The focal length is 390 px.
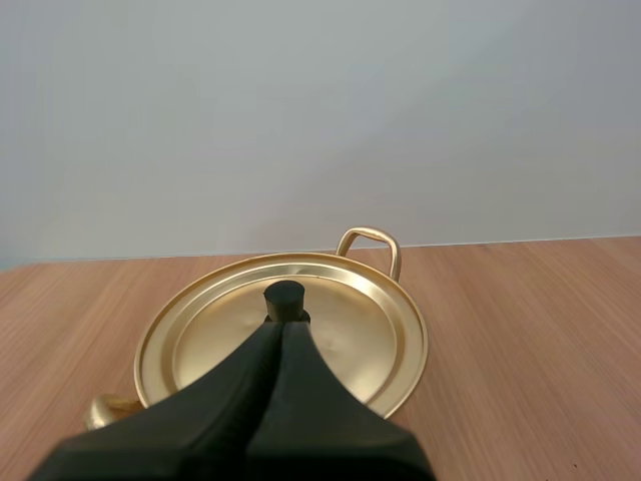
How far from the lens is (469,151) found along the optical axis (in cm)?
39.6

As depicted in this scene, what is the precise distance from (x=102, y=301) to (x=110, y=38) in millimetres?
239

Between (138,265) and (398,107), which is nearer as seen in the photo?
(398,107)

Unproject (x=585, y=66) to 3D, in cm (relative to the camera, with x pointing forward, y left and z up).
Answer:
(35.9, -24.0, 16.1)

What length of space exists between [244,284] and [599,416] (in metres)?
0.255

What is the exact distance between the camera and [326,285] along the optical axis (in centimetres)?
28.5

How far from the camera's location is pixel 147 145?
14.91 inches

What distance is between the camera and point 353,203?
42.0cm

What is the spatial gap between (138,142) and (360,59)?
0.738ft

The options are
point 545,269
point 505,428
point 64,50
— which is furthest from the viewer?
point 545,269

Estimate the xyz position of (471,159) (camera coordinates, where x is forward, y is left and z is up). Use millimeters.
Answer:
(401, -148, 82)

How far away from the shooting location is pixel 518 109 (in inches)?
14.83

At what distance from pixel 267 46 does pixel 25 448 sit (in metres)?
0.344

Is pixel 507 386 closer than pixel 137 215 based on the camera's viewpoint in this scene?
Yes

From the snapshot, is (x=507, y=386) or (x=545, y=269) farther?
(x=545, y=269)

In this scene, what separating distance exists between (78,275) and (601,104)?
566 mm

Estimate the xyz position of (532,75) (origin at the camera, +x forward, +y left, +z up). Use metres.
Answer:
(0.361, -0.191, 0.153)

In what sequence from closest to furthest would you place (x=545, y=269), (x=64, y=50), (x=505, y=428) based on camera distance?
(x=505, y=428) < (x=64, y=50) < (x=545, y=269)

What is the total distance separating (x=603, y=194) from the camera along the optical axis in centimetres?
42.7

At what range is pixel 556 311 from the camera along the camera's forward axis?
0.345 meters

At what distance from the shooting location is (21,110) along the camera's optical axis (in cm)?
35.6

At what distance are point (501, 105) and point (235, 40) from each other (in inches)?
9.98

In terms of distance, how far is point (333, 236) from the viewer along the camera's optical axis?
44.0 centimetres
